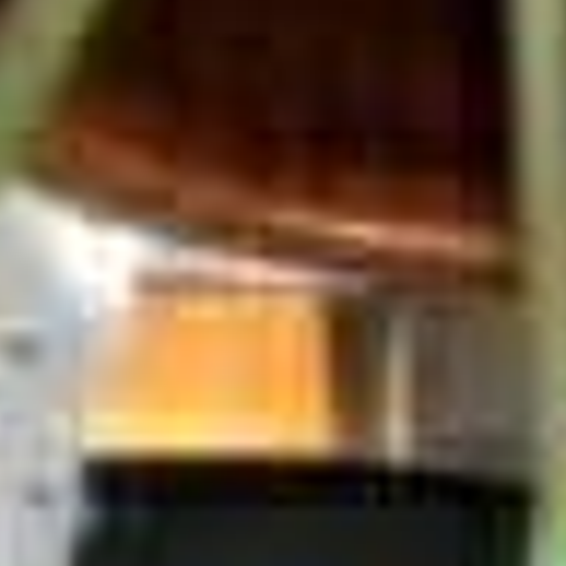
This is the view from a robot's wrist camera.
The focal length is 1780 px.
How much more remote from the camera is pixel [194, 347] than pixel [395, 548] in cm? Round it. Spell it out.
Answer:
one hundred twenty-one centimetres
farther from camera: pixel [229, 465] or pixel [489, 430]?
Answer:
pixel [489, 430]
Checking: how far is pixel [512, 241] from my camera right now in cm? Round it. Spell it out.
Answer:
twelve centimetres
Quick check: how far is pixel [229, 465] from pixel [512, 241] in cm? Round it. Spell it out.
Answer:
one hundred nine centimetres
